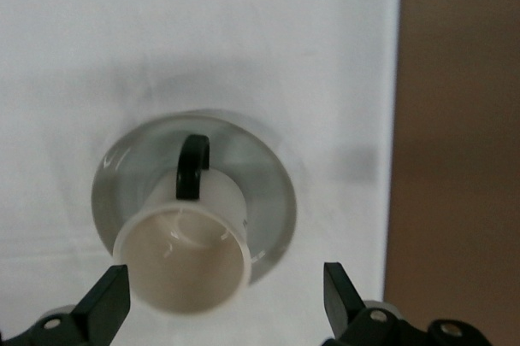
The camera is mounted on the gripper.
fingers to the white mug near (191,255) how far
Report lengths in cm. That's about 15.0cm.
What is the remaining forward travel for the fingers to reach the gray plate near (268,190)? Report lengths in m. 0.130m forward.
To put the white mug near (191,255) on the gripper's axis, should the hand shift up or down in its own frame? Shift down.
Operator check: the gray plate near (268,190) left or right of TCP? Hmm, right.
